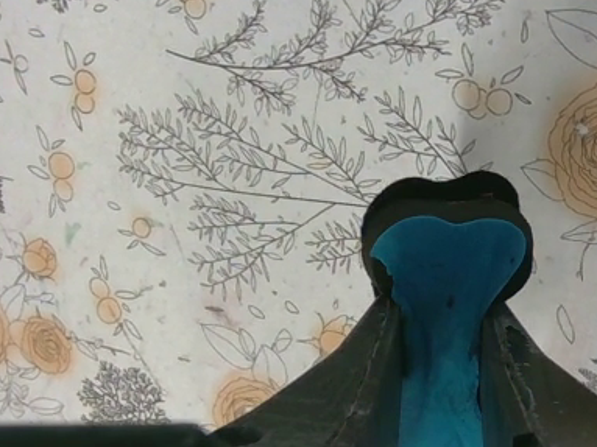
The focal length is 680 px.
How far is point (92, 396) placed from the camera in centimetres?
31.5

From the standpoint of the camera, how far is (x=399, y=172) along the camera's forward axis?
22.1 centimetres

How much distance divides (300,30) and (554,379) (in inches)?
6.55

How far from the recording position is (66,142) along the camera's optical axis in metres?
0.290

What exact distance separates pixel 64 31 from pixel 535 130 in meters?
0.182

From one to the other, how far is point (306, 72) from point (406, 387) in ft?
0.412

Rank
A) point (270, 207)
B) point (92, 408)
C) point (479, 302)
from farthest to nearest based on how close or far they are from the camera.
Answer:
point (92, 408)
point (270, 207)
point (479, 302)

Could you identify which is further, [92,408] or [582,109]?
[92,408]

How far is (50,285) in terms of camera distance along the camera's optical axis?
1.025 feet

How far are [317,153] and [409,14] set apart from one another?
0.056m

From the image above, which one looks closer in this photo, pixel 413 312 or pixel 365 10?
pixel 413 312

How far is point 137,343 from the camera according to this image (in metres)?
0.295

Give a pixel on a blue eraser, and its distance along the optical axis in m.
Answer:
(443, 281), 0.129 m

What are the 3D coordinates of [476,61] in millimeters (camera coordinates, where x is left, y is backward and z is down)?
(-54, -201, -50)

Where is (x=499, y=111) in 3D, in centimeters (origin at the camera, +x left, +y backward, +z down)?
(-6.1, -20.0, -3.5)

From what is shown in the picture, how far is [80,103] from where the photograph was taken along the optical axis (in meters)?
0.282

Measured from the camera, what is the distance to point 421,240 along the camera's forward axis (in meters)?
0.128

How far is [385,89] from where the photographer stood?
217mm
